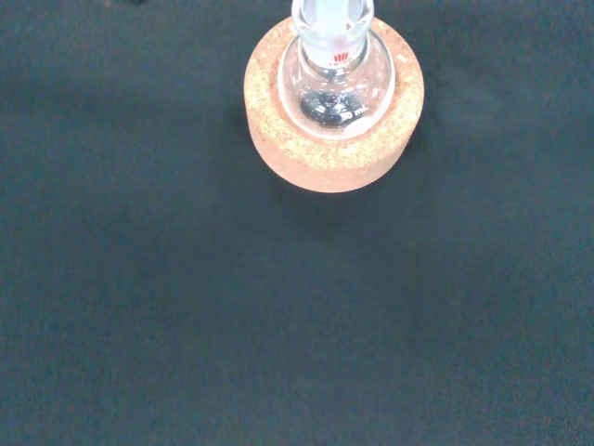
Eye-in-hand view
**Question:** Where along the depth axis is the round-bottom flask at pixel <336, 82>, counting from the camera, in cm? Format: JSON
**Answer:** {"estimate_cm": 22.7}

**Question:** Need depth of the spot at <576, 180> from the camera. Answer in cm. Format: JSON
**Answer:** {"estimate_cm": 26.9}

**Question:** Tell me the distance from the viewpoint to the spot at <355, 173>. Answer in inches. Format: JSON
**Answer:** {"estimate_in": 9.7}

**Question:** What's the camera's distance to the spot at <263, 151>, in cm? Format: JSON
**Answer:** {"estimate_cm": 25.8}

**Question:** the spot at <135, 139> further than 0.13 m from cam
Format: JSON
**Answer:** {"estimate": true}

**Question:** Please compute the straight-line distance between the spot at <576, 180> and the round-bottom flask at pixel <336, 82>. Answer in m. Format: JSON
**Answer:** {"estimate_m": 0.128}

